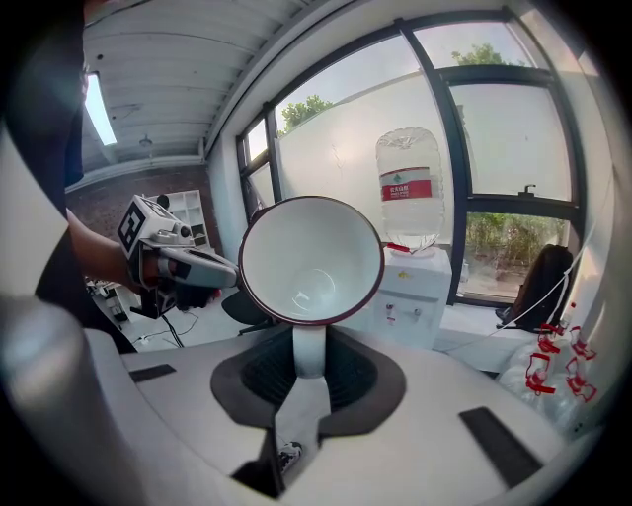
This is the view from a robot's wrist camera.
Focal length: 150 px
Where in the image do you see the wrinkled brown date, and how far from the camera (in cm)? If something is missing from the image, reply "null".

null

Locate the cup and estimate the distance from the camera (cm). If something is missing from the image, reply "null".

(310, 260), 10.4 centimeters

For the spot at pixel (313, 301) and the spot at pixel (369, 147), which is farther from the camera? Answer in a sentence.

The spot at pixel (369, 147) lies farther out.

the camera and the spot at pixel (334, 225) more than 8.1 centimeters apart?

Yes

